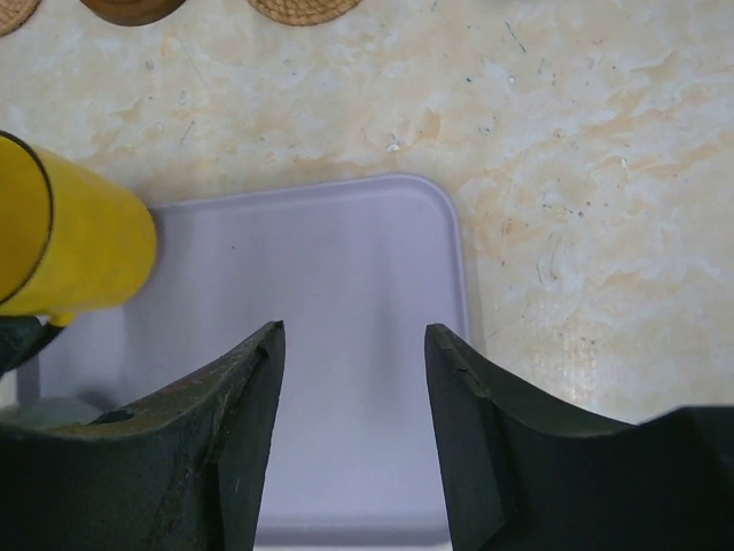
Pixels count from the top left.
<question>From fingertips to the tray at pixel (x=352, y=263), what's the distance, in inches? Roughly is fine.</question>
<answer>Around 5 inches to the tray at pixel (x=352, y=263).</answer>
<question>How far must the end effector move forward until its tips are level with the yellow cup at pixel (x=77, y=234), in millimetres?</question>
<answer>73 millimetres forward.</answer>
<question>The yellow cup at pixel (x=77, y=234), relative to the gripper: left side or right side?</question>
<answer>It's left for the yellow cup at pixel (x=77, y=234).</answer>
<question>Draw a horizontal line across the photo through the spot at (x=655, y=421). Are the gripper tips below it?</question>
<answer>No.</answer>
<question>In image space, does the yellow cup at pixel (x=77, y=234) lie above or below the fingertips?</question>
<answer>The yellow cup at pixel (x=77, y=234) appears above the fingertips in the picture.</answer>
